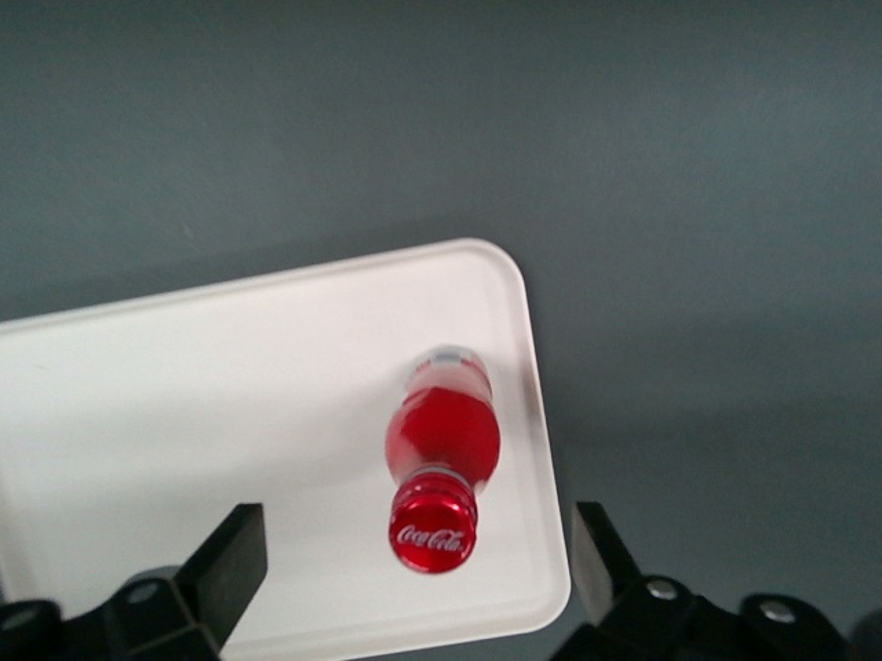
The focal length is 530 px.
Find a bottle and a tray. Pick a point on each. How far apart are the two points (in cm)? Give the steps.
Bottle: pixel (443, 437), depth ≈ 22.1 cm
Tray: pixel (157, 412), depth ≈ 34.0 cm
Offset in the image plane ≈ 18.5 cm
Depth offset = 34.0 - 22.1 = 11.9 cm
Straight-line distance = √(offset in the image plane² + depth offset²) = √(18.5² + 11.9²) = 22.0 cm
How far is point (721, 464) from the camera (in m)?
0.35
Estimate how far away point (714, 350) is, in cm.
33.8
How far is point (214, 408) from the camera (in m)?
0.34
